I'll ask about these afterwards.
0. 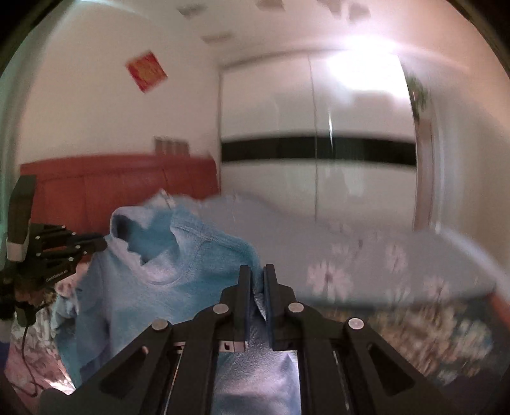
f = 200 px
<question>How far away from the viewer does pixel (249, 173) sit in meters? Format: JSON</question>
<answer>{"answer_m": 2.01}</answer>
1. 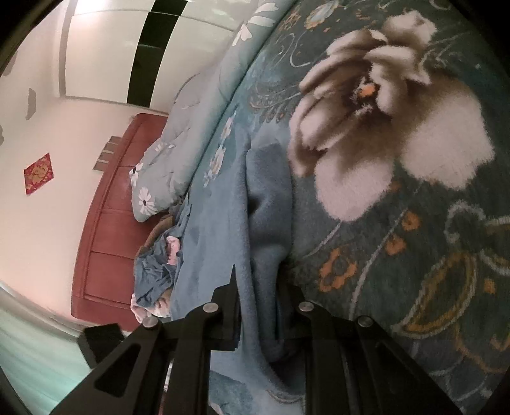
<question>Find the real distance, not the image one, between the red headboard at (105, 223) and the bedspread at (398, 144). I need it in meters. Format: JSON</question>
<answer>{"answer_m": 1.32}</answer>
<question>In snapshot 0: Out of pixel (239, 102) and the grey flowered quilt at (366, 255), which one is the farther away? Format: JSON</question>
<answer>{"answer": "pixel (239, 102)"}</answer>
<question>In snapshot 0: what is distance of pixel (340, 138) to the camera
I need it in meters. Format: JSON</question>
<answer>{"answer_m": 1.57}</answer>
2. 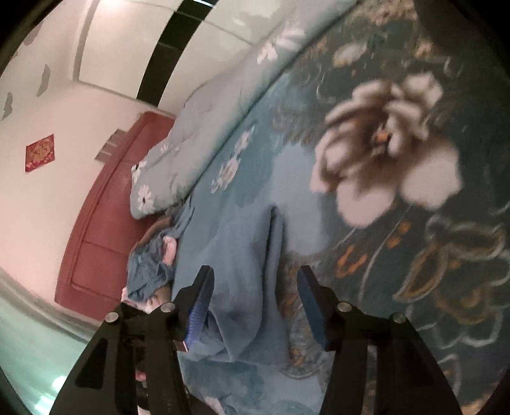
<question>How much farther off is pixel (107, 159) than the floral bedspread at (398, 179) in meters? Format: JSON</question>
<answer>{"answer_m": 1.08}</answer>
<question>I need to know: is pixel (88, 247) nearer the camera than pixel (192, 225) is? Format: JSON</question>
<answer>{"answer": false}</answer>
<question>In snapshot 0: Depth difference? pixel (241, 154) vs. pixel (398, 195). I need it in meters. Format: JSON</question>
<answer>{"answer_m": 0.57}</answer>
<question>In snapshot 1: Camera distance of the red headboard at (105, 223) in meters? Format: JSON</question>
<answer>{"answer_m": 0.95}</answer>
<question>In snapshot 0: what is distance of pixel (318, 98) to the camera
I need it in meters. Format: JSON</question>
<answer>{"answer_m": 1.56}</answer>
